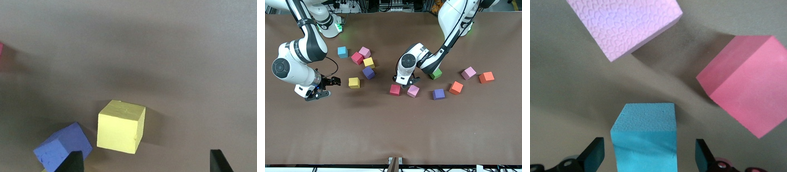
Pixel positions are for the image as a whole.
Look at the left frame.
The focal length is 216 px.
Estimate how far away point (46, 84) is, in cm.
39.6
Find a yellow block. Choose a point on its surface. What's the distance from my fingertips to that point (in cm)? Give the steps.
Where the fingertips would meet: pixel (147, 152), depth ≈ 16.4 cm
Yellow block: pixel (122, 125), depth ≈ 32.7 cm
Ahead = object depth - fingertip depth = 32.7 - 16.4 = 16.3 cm
Right of the fingertips ≈ -4.9 cm
Down from the fingertips ≈ 1.9 cm
Total distance = sqrt(ahead^2 + right^2 + down^2) = sqrt(16.3^2 + (-4.9)^2 + 1.9^2) = 17.1 cm
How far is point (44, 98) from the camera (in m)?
0.404
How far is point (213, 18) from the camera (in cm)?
32.7
